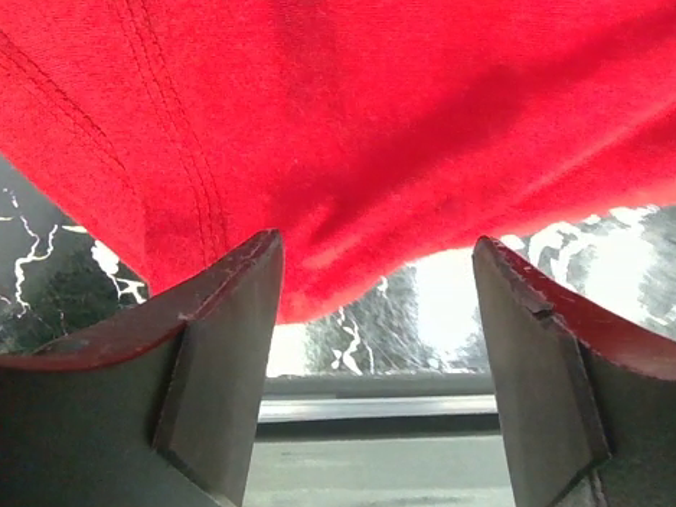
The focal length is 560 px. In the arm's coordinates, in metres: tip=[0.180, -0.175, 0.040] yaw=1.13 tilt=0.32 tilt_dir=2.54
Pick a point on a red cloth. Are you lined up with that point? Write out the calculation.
Red cloth: at (394, 42)
Where the gripper would land: (376, 209)
Offset right in the image ≈ 0.005 m
Offset up in the image ≈ 0.048 m
Image right, in the arm's axes = (cos(yaw), sin(yaw)) = (cos(1.13), sin(1.13)) = (0.427, 0.904)
Image up, in the arm's axes = (-sin(yaw), cos(yaw)) = (-0.904, 0.427)
Move = offset right × image right + offset up × image up = 0.005 × (0.427, 0.904) + 0.048 × (-0.904, 0.427) = (-0.041, 0.025) m
Target = tip + move = (0.180, -0.175) + (-0.041, 0.025) = (0.139, -0.150) m
Distance to move = √((-0.041)² + 0.025²) = 0.048 m
Lined up (within 0.02 m)? 0.048 ≥ 0.02, so no
